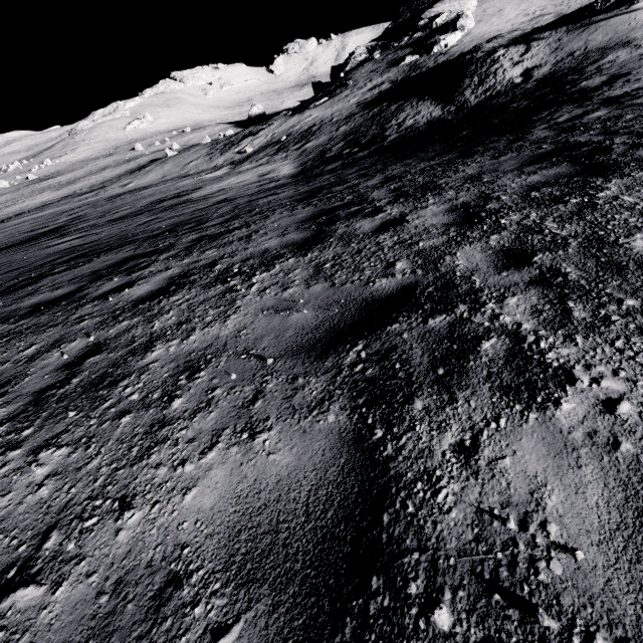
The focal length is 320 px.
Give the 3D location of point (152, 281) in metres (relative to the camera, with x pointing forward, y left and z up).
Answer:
(4.76, 2.51, 0.59)

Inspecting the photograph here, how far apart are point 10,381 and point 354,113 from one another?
32.5 metres

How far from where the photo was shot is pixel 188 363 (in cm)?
259

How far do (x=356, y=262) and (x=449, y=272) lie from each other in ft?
3.53

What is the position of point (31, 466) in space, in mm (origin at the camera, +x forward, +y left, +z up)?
(1970, 1776, -889)

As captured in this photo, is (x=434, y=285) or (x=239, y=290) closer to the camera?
(x=434, y=285)

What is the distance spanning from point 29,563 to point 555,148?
28.7 ft

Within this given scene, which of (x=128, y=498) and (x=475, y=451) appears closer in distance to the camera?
(x=475, y=451)

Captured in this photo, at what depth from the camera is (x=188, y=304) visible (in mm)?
3666

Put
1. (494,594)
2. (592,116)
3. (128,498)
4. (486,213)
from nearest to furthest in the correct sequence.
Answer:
1. (494,594)
2. (128,498)
3. (486,213)
4. (592,116)

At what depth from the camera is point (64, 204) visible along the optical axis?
3712cm

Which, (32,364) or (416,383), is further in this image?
(32,364)

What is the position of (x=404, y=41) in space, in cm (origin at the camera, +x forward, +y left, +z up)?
(4872, -1256, 4240)

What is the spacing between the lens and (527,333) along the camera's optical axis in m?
1.99

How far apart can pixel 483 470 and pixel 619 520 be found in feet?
1.41

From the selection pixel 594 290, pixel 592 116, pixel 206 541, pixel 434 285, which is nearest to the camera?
pixel 206 541

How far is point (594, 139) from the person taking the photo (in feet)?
19.8

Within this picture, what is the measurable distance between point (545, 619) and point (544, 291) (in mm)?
1993

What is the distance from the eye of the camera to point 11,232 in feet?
75.6

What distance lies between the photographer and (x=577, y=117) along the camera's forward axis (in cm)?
830

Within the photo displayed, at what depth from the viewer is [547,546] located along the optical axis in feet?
3.62

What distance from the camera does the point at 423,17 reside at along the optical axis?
160 ft

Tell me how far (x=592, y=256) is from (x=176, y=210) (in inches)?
567
